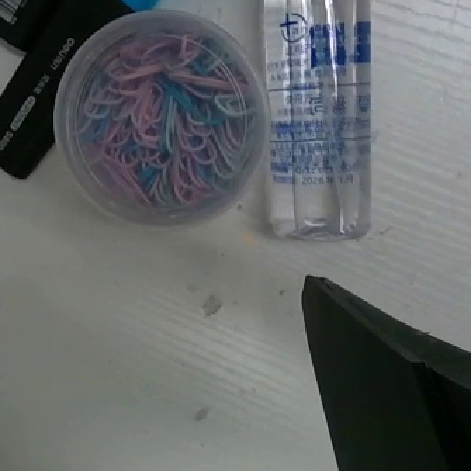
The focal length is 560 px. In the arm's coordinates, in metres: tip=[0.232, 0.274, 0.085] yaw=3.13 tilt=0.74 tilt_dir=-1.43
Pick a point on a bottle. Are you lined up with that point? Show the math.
Bottle: at (315, 34)
Where the gripper would land if it went straight down: (177, 248)
Error right in the image ≈ 0.046 m
Error up in the image ≈ 0.071 m
Image right, in the arm's axes = (cos(yaw), sin(yaw)) = (cos(3.13), sin(3.13)) = (-1.000, 0.012)
Image up, in the arm's axes = (-sin(yaw), cos(yaw)) = (-0.012, -1.000)
Move = error right × image right + error up × image up = 0.046 × (-1.000, 0.012) + 0.071 × (-0.012, -1.000) = (-0.047, -0.070) m
Goal = tip + move = (0.232, 0.274) + (-0.047, -0.070) = (0.185, 0.204) m
Length of the move = √((-0.047)² + (-0.070)²) = 0.084 m
Lined up (within 0.02 m)? 0.084 ≥ 0.02, so no
